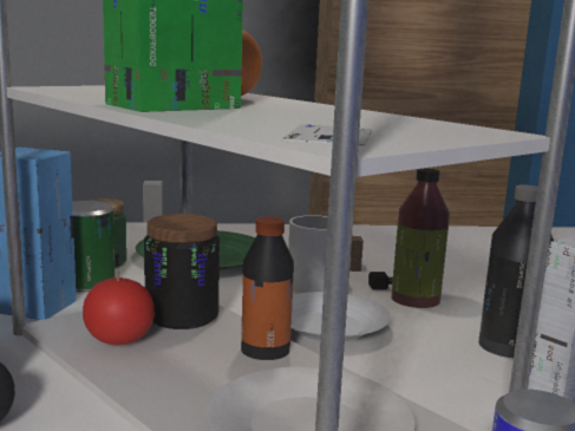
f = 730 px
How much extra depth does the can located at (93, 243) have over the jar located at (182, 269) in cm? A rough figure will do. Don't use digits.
Fourteen centimetres
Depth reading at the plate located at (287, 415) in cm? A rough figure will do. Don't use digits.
Sixty-five centimetres
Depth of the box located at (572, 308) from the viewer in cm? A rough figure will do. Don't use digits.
Sixty-eight centimetres
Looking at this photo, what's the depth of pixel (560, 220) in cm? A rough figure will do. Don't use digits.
One hundred seventy-four centimetres
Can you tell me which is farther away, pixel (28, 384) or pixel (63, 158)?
Pixel (63, 158)
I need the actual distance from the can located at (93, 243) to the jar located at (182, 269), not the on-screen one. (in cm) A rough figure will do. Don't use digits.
Twenty centimetres
